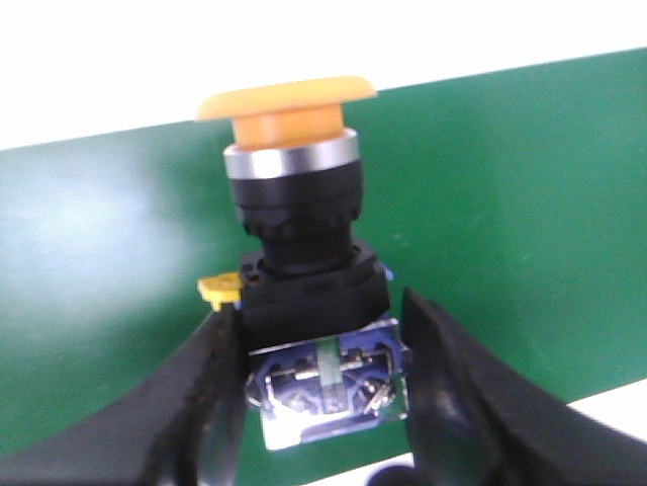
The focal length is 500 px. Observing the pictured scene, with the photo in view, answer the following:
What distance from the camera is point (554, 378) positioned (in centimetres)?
21.7

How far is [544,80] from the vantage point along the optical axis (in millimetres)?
212

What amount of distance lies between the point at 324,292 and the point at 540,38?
0.589 feet

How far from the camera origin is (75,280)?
0.579 feet

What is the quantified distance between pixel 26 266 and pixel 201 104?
0.11 meters

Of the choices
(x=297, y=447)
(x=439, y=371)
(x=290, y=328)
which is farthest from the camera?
(x=297, y=447)

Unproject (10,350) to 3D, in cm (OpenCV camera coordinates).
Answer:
(-10.8, 4.4, 17.4)

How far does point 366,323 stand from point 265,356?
2.4cm

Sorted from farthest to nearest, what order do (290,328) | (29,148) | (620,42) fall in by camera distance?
(620,42) → (29,148) → (290,328)

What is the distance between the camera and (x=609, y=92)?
217 mm

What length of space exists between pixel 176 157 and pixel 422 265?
0.10 meters

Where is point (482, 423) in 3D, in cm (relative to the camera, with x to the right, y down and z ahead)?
(2.0, 2.6, 6.5)

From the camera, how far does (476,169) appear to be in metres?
0.20

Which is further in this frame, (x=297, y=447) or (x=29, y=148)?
(x=297, y=447)

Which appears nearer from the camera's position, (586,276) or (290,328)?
(290,328)

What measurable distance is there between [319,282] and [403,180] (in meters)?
0.10

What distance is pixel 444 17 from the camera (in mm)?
221

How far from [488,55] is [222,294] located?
0.17m

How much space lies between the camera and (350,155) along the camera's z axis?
109mm

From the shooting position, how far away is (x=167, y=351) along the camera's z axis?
184mm

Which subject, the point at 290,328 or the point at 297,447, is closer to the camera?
the point at 290,328

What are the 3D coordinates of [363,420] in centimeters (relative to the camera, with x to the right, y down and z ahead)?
(0.9, 4.4, 11.2)

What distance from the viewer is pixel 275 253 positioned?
0.359 feet
